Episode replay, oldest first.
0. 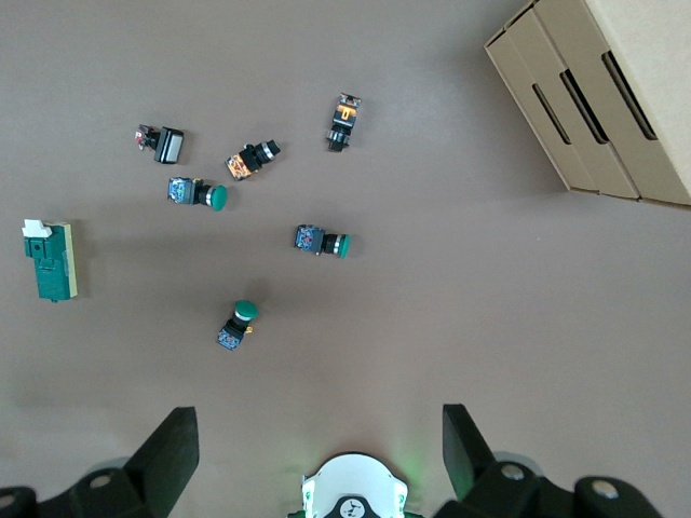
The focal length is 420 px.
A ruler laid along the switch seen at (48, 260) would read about 128 mm.
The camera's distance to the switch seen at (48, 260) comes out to 633 mm.
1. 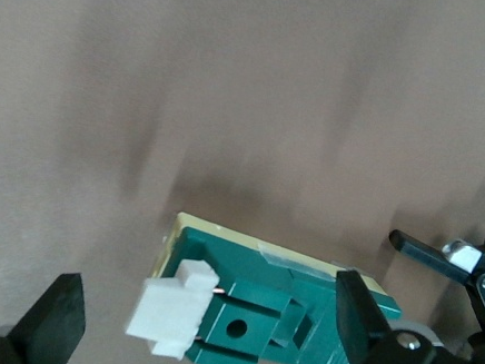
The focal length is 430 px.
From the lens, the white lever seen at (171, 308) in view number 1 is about 160 mm away.
